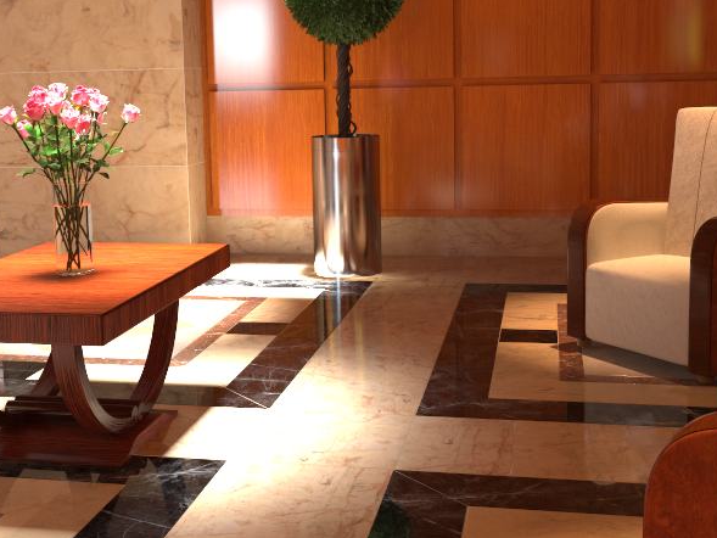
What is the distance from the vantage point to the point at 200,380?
4.08 metres

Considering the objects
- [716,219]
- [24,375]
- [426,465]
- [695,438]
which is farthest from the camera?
[24,375]

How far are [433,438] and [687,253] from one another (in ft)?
5.21

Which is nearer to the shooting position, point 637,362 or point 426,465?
point 426,465

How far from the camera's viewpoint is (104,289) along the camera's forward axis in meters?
3.10

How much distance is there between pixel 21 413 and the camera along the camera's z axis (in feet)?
11.2

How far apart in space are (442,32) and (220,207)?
5.86 feet

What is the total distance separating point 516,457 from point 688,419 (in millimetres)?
686

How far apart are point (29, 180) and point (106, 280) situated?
3.80 m

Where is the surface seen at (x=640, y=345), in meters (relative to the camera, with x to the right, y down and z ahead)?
(1.06, 0.28, 4.16)

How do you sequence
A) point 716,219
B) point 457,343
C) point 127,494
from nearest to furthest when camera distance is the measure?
point 127,494
point 716,219
point 457,343

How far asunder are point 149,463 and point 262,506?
1.63ft

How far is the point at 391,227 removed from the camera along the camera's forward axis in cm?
677

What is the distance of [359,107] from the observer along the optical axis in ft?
21.7

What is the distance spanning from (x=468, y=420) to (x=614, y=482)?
0.65 metres

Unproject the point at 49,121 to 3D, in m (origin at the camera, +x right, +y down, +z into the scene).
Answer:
(-0.96, -0.46, 3.28)

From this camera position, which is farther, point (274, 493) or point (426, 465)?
point (426, 465)

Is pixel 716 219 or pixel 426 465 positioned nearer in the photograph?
pixel 426 465

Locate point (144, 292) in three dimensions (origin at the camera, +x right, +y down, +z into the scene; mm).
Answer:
(-611, 68, 3060)

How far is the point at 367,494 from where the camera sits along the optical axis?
9.76ft

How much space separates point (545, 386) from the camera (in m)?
3.96

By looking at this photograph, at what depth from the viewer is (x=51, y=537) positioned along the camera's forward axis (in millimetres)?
2716

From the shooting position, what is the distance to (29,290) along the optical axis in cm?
310
